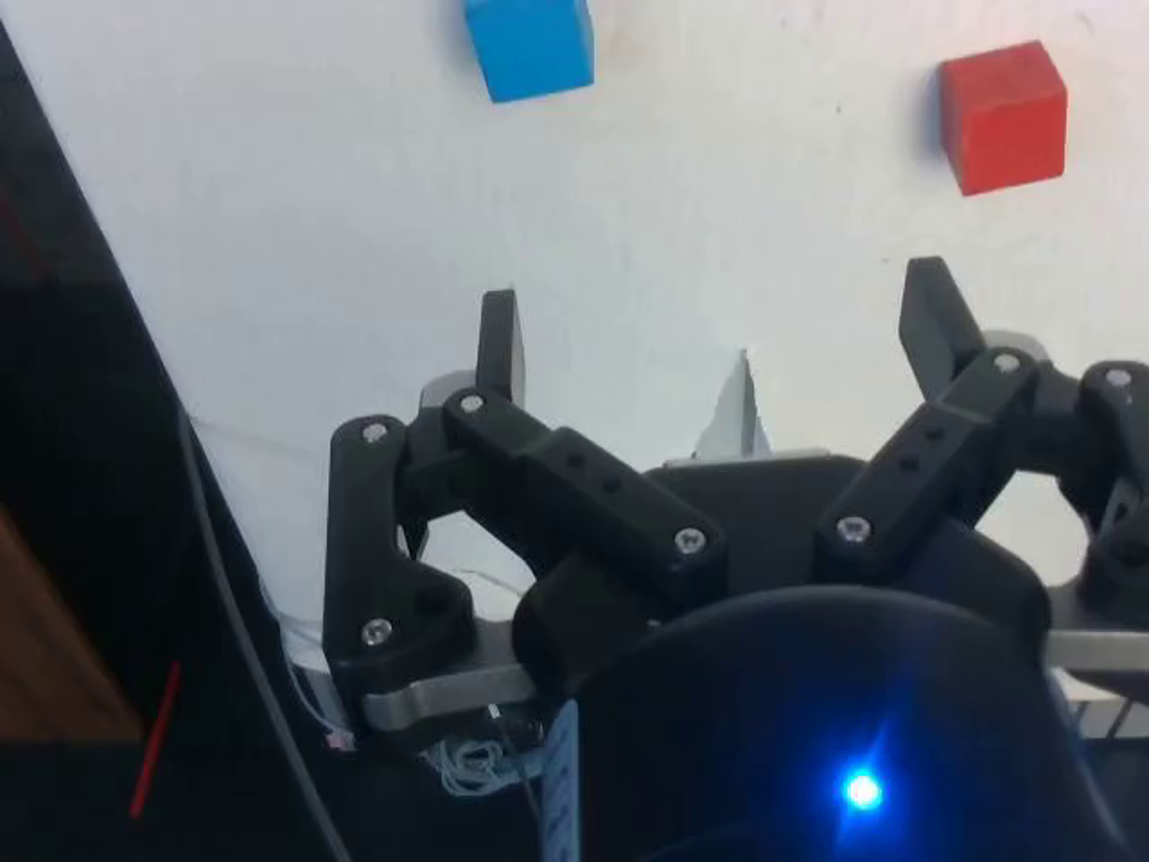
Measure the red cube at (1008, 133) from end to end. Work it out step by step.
Real span: about 6.7 cm
Endpoints: (991, 50), (1019, 184)
Span in the image = sqrt((1019 - 991)^2 + (184 - 50)^2) = 137 px
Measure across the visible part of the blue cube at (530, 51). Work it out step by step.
Real span: about 5.4 cm
Endpoints: (476, 51), (593, 51)
Span in the image = 593 - 476 = 117 px
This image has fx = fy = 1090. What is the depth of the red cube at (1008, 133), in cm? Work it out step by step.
Depth = focal length * real span / span in the image = 1090 * 6.7 / 137 = 53.3 cm
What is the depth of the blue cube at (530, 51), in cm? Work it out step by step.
Depth = focal length * real span / span in the image = 1090 * 5.4 / 117 = 50.3 cm
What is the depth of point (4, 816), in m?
1.101
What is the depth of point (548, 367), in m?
0.706
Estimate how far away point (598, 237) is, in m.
0.632
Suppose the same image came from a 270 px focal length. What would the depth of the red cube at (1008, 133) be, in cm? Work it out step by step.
Depth = focal length * real span / span in the image = 270 * 6.7 / 137 = 13.2 cm
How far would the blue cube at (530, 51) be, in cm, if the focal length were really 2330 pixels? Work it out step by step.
Depth = focal length * real span / span in the image = 2330 * 5.4 / 117 = 107.5 cm
